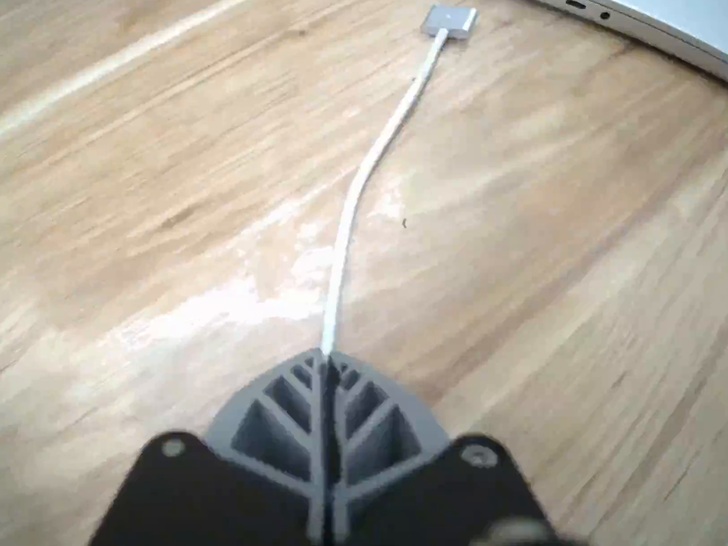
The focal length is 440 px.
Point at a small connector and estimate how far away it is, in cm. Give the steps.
Position in the image: (459, 20)
Endpoints: (425, 20), (474, 24)
Apparent size = √((474 - 425)² + (24 - 20)²) = 49 px
True size ≈ 1.8 cm
Depth = focal length × true size / apparent size = 440 × 1.8 / 49 = 16.2 cm
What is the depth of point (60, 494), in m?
0.108
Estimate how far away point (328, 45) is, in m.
0.161
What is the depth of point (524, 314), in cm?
12.7
